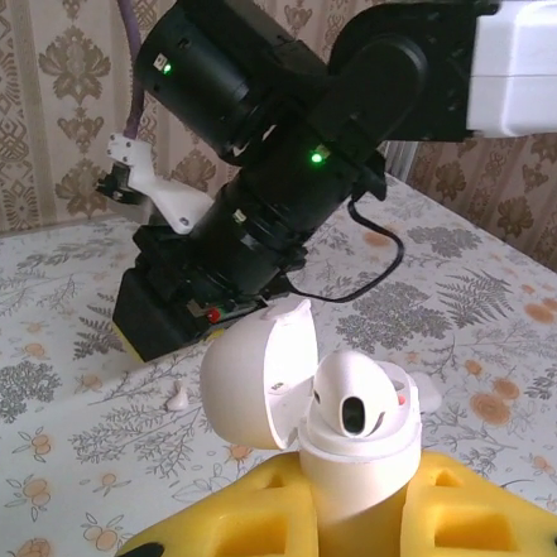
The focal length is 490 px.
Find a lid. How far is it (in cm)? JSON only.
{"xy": [259, 366], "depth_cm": 7.5}
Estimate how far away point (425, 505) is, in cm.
7.0
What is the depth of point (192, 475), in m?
0.347
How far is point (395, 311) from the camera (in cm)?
56.6
